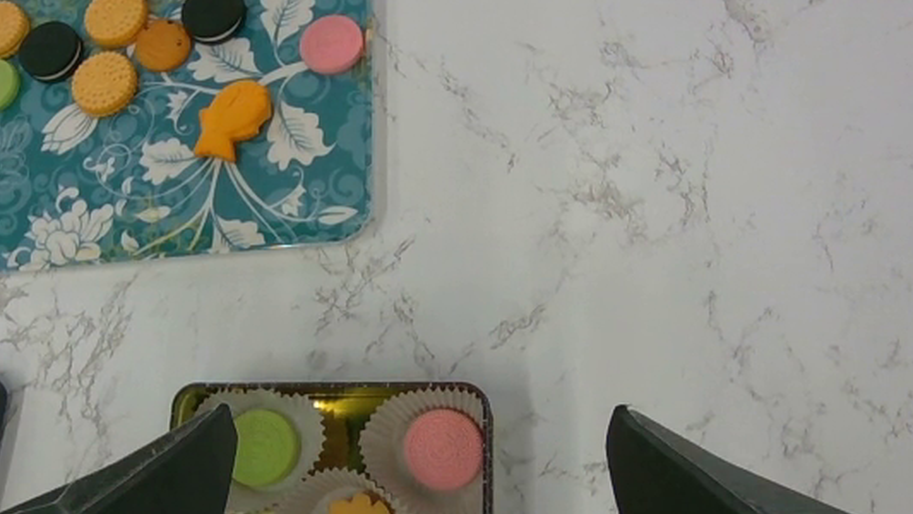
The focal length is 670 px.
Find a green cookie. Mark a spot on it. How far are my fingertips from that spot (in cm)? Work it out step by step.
Where the fingertips would meet: pixel (416, 428), depth ≈ 14.9 cm
Green cookie: pixel (266, 456), depth ≈ 38.4 cm
Forward = object depth - fingertip depth = 38.4 - 14.9 = 23.5 cm
Right of the fingertips ≈ -8.9 cm
Down from the fingertips ≈ 4.9 cm
Total distance = √(forward² + right² + down²) = √(23.5² + (-8.9)² + 4.9²) = 25.6 cm
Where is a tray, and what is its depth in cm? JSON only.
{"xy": [38, 185], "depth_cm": 46.8}
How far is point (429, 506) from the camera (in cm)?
35.6
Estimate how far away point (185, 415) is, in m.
0.369
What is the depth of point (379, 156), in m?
0.438
